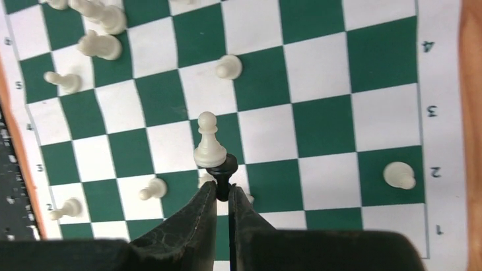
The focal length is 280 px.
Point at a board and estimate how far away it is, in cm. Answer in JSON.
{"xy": [339, 105], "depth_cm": 17.8}
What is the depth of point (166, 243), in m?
0.074
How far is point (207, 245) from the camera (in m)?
0.113
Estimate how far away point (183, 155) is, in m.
0.214
